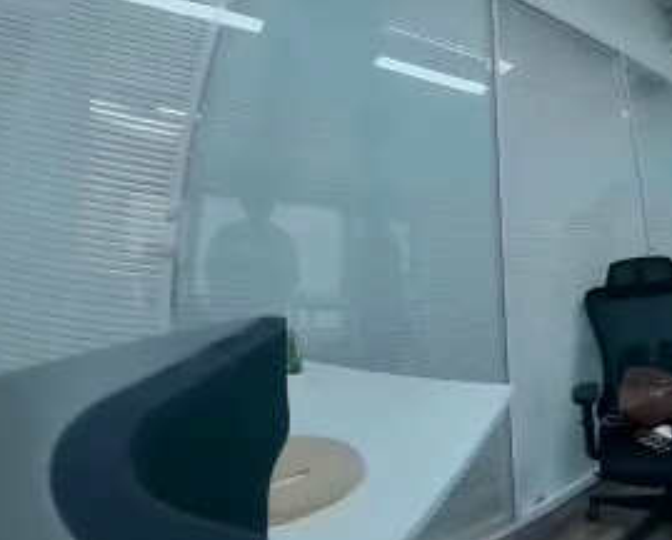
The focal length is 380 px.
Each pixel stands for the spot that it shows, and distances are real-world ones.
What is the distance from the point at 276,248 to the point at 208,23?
2.284ft

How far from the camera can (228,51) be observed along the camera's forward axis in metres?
1.076

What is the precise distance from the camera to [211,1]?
1050 millimetres

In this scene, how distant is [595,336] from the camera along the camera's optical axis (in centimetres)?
138.9

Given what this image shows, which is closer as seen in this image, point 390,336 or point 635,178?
point 390,336

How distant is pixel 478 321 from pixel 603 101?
144.4 cm

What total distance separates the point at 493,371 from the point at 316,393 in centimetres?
76.8

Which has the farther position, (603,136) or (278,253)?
(603,136)

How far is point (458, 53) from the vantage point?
1285 millimetres

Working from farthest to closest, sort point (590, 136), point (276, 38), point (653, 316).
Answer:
point (590, 136), point (653, 316), point (276, 38)

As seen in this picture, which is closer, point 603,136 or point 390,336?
point 390,336

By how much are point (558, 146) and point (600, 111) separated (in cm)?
49.3

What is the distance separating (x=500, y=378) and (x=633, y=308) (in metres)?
0.637

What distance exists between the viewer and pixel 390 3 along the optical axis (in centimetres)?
119.9

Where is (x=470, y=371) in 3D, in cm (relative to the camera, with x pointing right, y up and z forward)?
(44.0, -37.4, 132.3)

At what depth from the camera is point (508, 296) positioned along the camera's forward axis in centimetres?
136.7

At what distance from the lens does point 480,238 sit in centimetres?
132.5

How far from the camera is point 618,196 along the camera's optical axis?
1.579m

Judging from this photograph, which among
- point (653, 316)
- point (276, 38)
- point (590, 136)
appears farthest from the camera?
point (590, 136)

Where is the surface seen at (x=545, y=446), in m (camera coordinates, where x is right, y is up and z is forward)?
(0.768, -0.787, 1.432)

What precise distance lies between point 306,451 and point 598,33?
95.43 inches

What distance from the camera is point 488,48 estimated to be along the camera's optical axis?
132.4cm

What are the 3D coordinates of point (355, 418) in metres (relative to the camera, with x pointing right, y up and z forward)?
(0.023, -0.265, 0.723)
